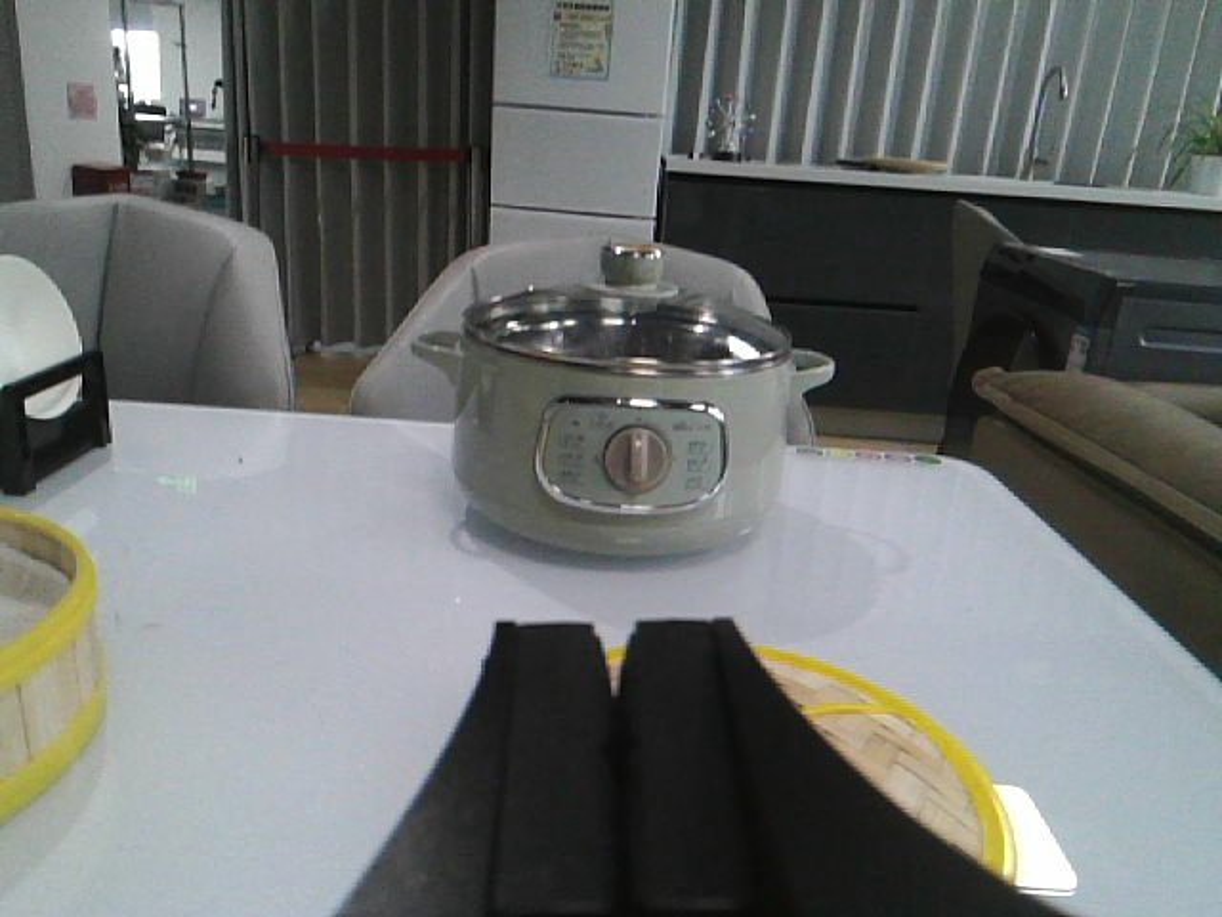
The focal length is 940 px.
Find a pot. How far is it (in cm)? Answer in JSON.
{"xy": [621, 419], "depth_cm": 58.3}
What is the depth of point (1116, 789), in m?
0.451
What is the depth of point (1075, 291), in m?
1.831
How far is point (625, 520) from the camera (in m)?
0.602
